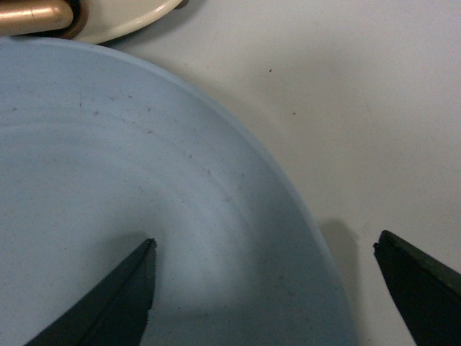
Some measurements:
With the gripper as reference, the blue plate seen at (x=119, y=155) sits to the left.
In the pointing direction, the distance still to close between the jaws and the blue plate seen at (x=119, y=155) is 0.025 metres.
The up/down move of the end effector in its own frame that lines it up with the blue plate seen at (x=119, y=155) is 0.021 metres up.
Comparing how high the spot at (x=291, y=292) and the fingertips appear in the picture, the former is lower.
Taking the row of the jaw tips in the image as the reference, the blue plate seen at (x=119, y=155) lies above it.
